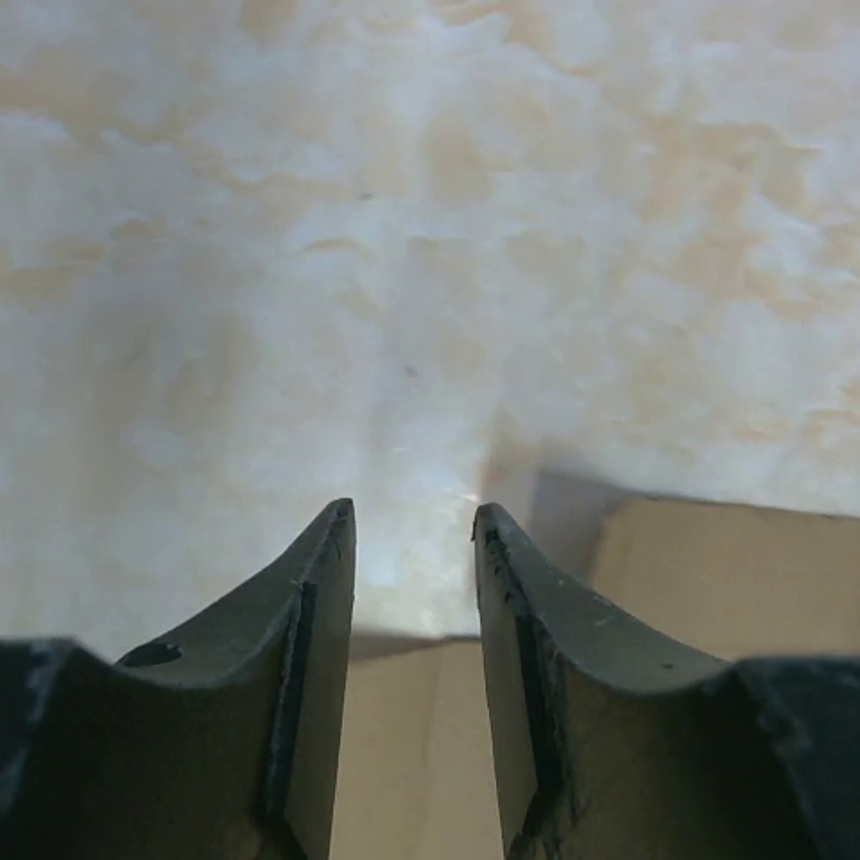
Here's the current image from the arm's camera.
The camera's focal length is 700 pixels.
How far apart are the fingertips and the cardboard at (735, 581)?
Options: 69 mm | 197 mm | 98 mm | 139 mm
197 mm
